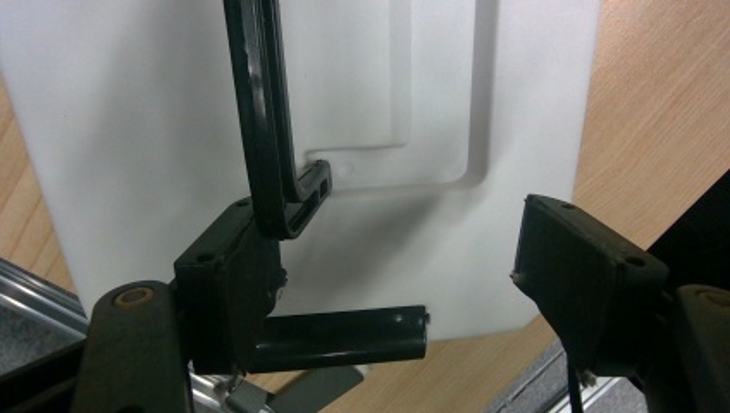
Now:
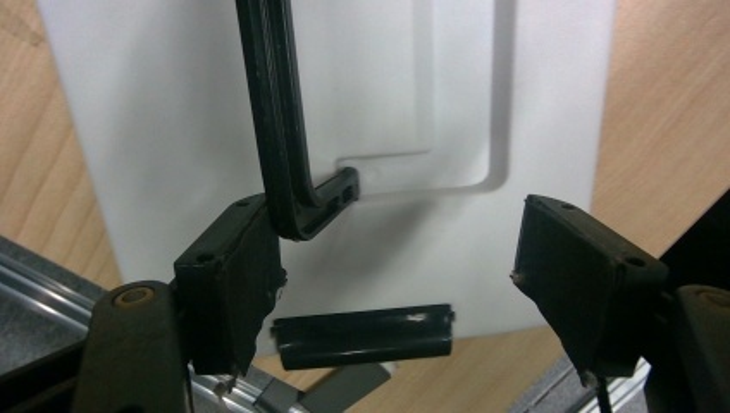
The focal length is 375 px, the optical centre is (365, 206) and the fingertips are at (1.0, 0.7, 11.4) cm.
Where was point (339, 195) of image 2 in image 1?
[317, 190]
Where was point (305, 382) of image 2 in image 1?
[274, 384]
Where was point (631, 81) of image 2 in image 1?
[614, 79]
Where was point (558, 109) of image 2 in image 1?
[540, 105]
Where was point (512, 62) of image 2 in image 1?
[493, 58]
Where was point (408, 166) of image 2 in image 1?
[382, 160]
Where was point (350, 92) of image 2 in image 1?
[321, 80]
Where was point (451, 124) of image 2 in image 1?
[429, 118]
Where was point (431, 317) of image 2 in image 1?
[406, 319]
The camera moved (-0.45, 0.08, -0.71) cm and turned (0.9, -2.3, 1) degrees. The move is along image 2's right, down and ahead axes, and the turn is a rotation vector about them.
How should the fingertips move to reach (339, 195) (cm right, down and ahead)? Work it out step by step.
Same point in image 1: (317, 190)
Lens distortion: small
With the camera's turn undone = (317, 190) rotated by (-0.9, 2.3, -1) degrees = (332, 197)
Disparity in x = 332 − 339 = -7 px, too small to triangulate
Depth by eye ≈ 9.6 cm
Right of the camera = (x − centre x) × depth ÷ focal length = (339 − 365) × 9.6 ÷ 375 = -0.7 cm
Down from the camera = (y − centre y) × depth ÷ focal length = (195 − 206) × 9.6 ÷ 375 = -0.3 cm
From the fingertips = (right, down, depth) − fingertips = (-0.7, -0.3, 9.6) − (1.0, 0.7, 11.4) = (-1.7, -1.0, -1.8) cm
Would the fingertips close on that exact spot? maybe
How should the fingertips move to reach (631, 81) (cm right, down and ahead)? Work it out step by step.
Same point in image 1: (614, 79)
Lens distortion: small
With the camera's turn undone = (614, 79) rotated by (-0.9, 2.3, -1) degrees = (633, 78)
Disparity in y = 78 − 81 = -3 px, too small to triangulate
Depth by eye ≈ 14.8 cm
Right of the camera = (x − centre x) × depth ÷ focal length = (631 − 365) × 14.8 ÷ 375 = 10.5 cm
Down from the camera = (y − centre y) × depth ÷ focal length = (81 − 206) × 14.8 ÷ 375 = -4.9 cm
From the fingertips = (right, down, depth) − fingertips = (10.5, -4.9, 14.8) − (1.0, 0.7, 11.4) = (9.5, -5.6, 3.4) cm
Would the fingertips close on that exact spot? no
